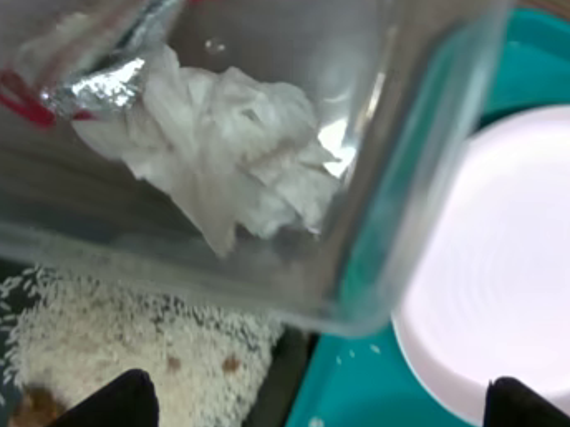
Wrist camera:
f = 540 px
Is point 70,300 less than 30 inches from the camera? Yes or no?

yes

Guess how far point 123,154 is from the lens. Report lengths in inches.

It's 9.2 inches away.

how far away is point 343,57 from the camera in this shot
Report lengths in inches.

Close to 10.6 inches.

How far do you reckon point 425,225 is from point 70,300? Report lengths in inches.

I'd say 7.8 inches.

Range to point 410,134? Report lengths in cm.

About 27.1 centimetres from the camera.

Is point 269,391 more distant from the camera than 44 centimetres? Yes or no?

no

